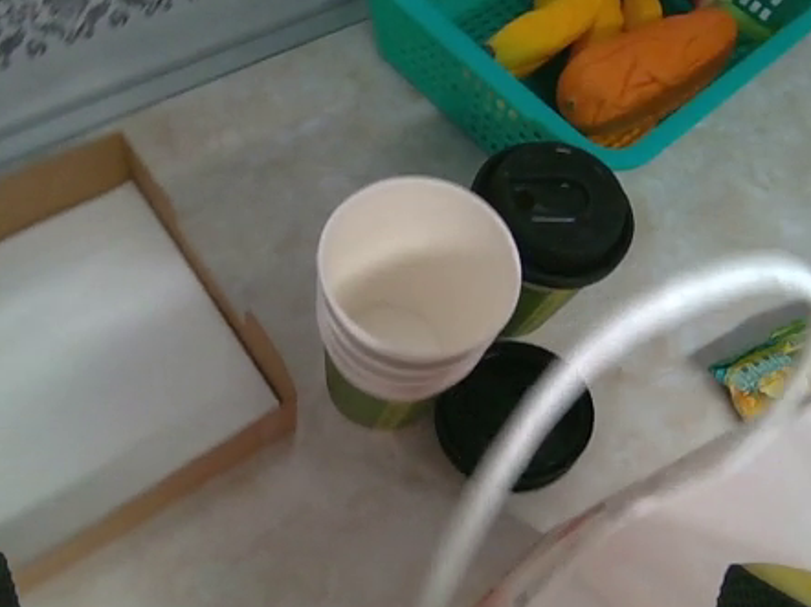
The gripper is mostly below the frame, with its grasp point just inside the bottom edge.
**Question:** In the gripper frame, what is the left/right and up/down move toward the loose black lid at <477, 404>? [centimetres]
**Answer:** right: 6.6 centimetres and down: 15.3 centimetres

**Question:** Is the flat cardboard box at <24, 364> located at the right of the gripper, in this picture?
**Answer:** no

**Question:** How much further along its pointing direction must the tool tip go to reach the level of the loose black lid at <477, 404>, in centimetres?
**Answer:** 29.6 centimetres

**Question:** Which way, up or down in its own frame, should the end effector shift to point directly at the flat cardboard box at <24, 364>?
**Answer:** down

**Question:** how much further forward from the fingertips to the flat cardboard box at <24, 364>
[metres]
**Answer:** 0.303 metres

